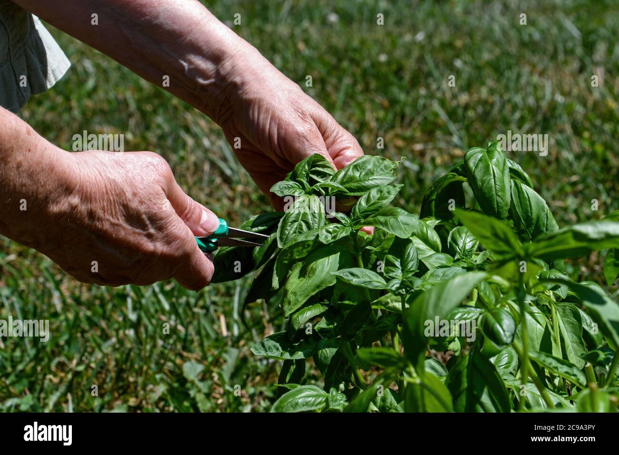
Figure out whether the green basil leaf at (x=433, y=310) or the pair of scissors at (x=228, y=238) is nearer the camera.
the green basil leaf
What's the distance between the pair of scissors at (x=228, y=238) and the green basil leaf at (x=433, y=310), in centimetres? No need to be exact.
25cm
